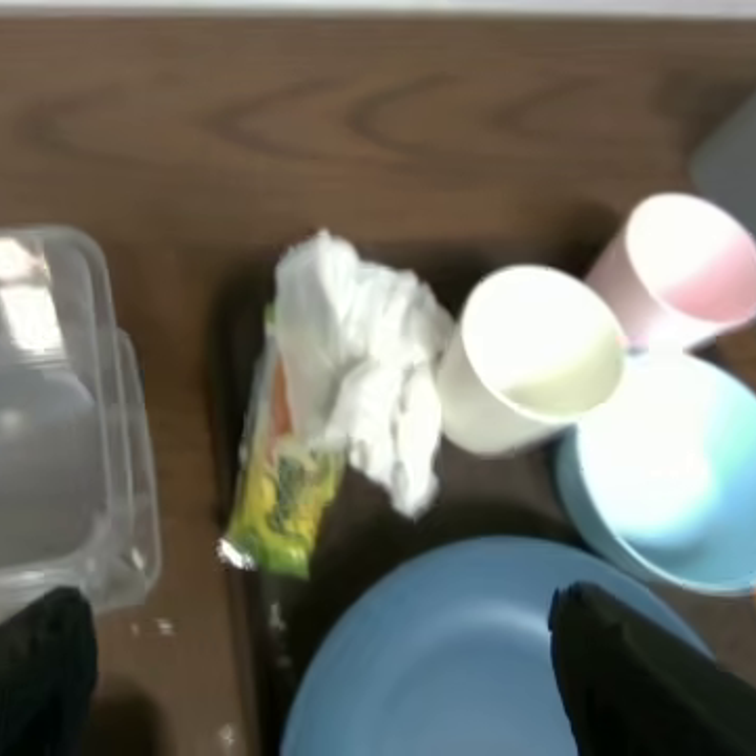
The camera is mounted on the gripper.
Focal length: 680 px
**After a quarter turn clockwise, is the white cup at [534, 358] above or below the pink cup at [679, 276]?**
Above.

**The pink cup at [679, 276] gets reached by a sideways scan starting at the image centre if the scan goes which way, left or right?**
Right.

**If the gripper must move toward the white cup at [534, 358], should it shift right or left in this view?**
Right.

